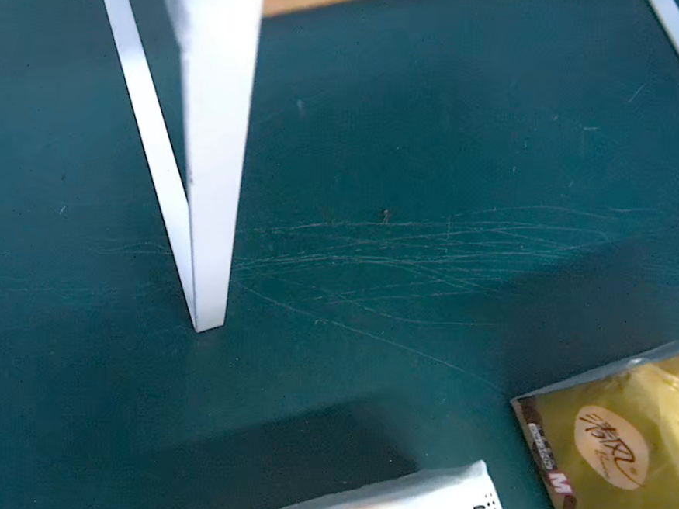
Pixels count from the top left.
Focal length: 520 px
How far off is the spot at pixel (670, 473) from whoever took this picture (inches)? 6.6 in, roughly.
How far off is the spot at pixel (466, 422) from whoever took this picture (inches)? 8.7 in, roughly.
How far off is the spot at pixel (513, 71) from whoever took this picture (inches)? 11.1 in, roughly.
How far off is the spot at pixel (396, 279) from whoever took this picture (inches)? 9.1 in, roughly.
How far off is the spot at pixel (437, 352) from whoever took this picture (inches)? 8.9 in, roughly.
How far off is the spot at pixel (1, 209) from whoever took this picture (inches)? 7.7 in, roughly.
